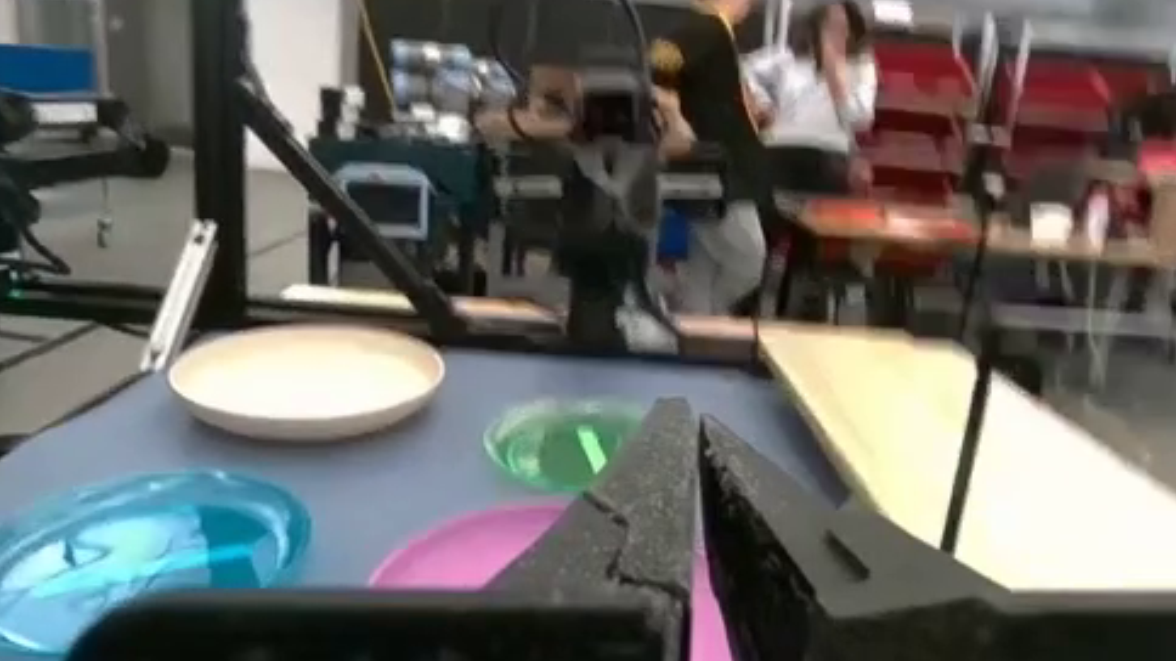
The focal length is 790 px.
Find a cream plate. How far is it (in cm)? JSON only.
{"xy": [307, 382], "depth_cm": 62.9}
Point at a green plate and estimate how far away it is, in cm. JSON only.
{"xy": [550, 443], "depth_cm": 57.3}
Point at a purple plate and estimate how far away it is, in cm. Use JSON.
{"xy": [460, 555], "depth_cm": 40.6}
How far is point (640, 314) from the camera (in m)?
0.80
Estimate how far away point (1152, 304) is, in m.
3.62
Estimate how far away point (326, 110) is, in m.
2.74
